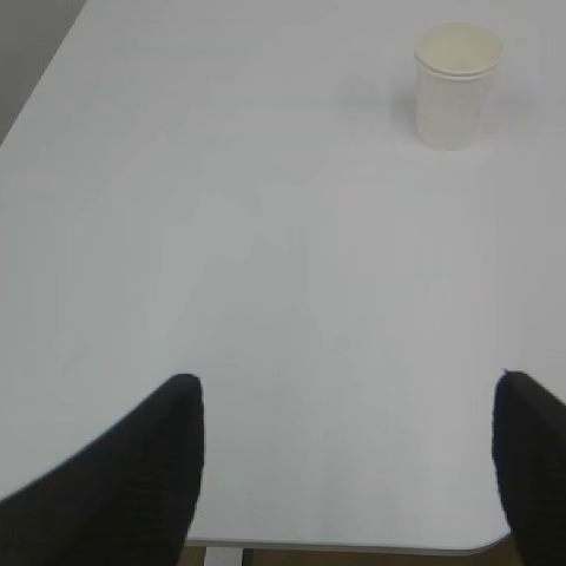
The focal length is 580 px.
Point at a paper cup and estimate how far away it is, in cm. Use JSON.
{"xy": [460, 53], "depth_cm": 49.4}
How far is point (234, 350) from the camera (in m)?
0.389
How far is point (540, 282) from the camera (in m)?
0.417
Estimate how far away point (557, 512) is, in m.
0.089
